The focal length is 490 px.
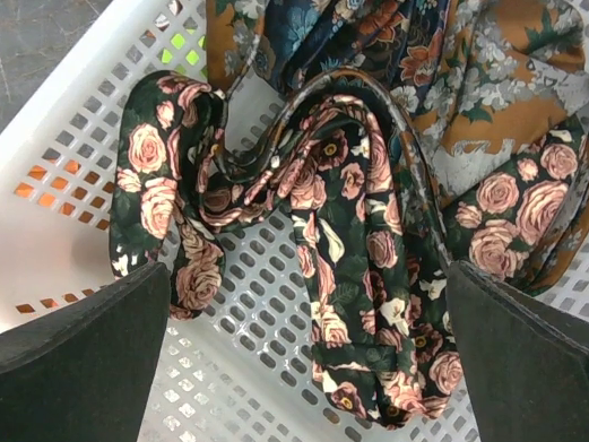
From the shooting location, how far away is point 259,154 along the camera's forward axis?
0.911 feet

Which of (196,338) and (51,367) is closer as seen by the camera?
(51,367)

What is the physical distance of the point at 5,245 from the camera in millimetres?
232

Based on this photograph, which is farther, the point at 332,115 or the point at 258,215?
the point at 258,215

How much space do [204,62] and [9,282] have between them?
0.479 feet

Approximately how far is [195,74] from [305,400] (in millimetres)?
194

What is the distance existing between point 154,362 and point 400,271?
0.453ft

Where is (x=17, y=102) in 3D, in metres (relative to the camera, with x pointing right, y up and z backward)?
(-0.195, 0.084, -0.349)

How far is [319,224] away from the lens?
0.841 ft

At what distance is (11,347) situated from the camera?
84mm

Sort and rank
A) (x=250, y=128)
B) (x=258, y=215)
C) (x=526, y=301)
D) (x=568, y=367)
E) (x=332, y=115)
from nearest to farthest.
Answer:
(x=568, y=367)
(x=526, y=301)
(x=332, y=115)
(x=258, y=215)
(x=250, y=128)

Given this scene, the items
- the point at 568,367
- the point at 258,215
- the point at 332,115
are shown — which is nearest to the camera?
the point at 568,367

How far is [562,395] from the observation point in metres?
0.080

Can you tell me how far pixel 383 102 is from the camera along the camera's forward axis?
225mm

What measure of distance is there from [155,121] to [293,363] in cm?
15.7

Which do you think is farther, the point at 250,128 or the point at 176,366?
the point at 250,128

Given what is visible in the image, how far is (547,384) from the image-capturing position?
0.278 ft

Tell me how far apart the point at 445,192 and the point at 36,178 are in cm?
20.8

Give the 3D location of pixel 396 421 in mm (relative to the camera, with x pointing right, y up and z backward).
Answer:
(53, -103, -251)

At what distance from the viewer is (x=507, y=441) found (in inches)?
4.06

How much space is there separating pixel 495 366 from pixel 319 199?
0.519ft

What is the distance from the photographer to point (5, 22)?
1.187 ft

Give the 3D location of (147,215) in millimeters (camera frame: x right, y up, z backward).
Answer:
(-72, 3, -244)
